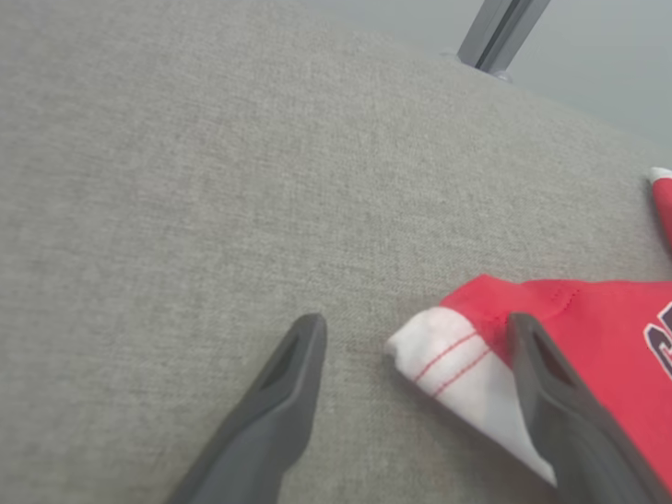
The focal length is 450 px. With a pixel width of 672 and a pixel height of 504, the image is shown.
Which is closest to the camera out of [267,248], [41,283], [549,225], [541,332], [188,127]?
[541,332]

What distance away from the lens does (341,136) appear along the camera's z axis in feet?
0.57

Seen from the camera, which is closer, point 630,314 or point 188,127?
point 630,314

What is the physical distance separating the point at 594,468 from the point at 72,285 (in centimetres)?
11.4

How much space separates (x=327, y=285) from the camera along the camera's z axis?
13.1 centimetres

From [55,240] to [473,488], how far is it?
0.387ft

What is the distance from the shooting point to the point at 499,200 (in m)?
0.18

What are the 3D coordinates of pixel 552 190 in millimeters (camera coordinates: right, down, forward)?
(99, -29, 198)

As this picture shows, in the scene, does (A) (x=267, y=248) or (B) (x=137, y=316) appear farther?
(A) (x=267, y=248)

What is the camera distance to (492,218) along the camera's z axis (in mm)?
171

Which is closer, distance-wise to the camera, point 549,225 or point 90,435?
point 90,435

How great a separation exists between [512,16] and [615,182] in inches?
14.46

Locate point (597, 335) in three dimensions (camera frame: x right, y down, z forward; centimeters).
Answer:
(7.3, 2.3, 11.5)

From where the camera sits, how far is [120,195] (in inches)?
5.19

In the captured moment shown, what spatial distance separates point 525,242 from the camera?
16.7 cm

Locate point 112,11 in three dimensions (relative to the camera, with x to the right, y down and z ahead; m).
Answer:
(-0.079, -0.087, 0.185)

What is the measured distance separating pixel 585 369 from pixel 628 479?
56 mm

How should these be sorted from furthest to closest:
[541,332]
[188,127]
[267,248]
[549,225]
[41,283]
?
[549,225]
[188,127]
[267,248]
[41,283]
[541,332]

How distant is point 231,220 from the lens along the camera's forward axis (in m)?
0.14

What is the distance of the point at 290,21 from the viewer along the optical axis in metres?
0.22

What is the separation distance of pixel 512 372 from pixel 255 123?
4.69 inches

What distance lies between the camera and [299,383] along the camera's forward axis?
0.277 feet

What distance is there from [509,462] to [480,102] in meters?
0.18
